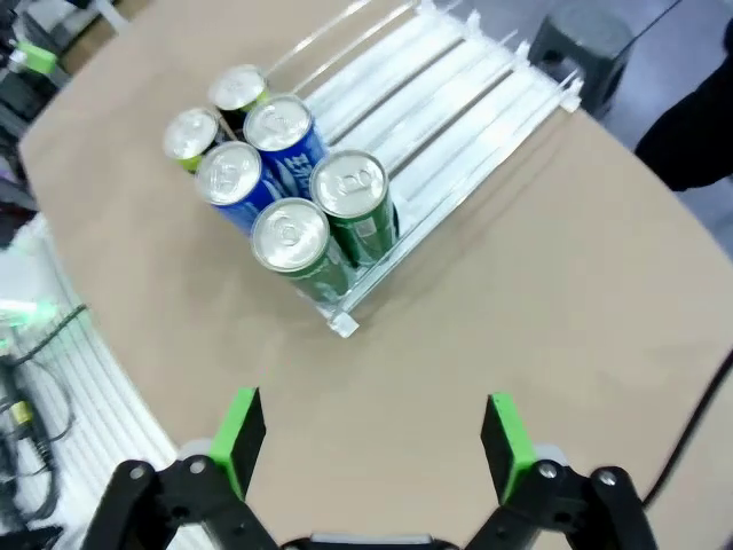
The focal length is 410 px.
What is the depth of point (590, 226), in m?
0.38
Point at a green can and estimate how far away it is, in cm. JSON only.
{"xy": [349, 182], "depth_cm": 26.8}
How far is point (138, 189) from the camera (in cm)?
46.0
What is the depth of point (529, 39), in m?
1.47
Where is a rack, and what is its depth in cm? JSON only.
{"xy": [439, 100], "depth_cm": 42.3}
